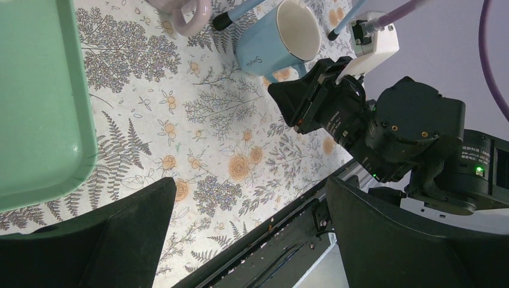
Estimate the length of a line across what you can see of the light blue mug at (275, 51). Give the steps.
Physical size ~ 12.1 cm
Edges: (249, 73), (315, 20)
Size in pixels = sqrt((315 - 249)**2 + (73 - 20)**2) = 85 px
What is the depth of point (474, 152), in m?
0.25
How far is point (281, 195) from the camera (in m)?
0.48
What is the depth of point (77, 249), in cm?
6.6
